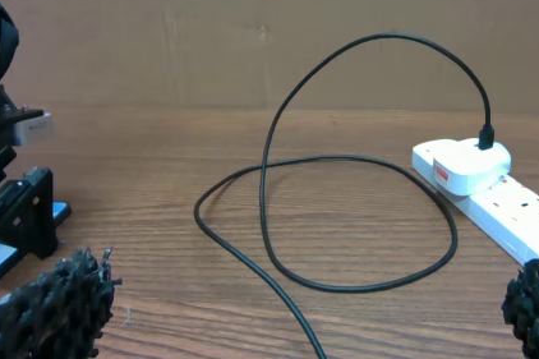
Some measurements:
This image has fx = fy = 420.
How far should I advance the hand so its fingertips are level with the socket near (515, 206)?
About 9.1in, forward only.
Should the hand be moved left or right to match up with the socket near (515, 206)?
I'd say right.
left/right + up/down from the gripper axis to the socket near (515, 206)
It's 6.7in right and 5.6in down.
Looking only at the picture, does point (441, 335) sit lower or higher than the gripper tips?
In the picture, point (441, 335) appears lower than the gripper tips.
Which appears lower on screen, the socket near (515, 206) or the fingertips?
In the 2D image, the fingertips appear lower than the socket near (515, 206).
